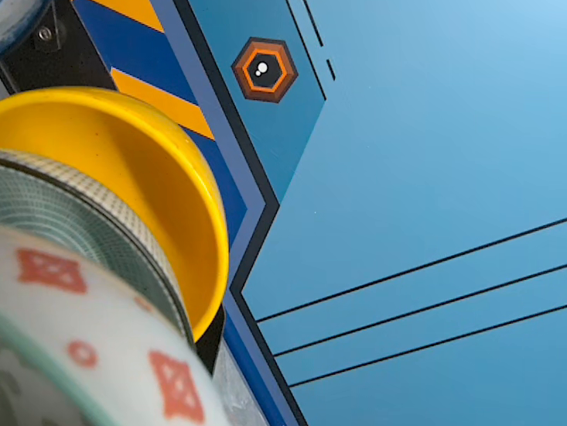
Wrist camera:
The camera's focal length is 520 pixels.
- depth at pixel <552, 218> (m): 0.402
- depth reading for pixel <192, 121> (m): 0.389
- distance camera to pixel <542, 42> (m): 0.347
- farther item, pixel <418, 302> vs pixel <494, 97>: pixel <418, 302>
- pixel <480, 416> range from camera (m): 0.490
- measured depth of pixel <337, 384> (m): 0.489
